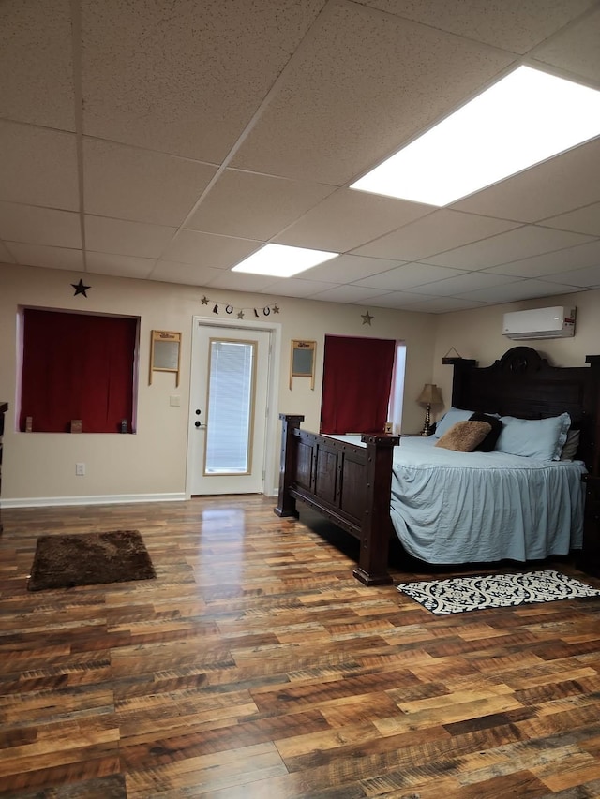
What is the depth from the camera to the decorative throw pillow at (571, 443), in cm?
475.8
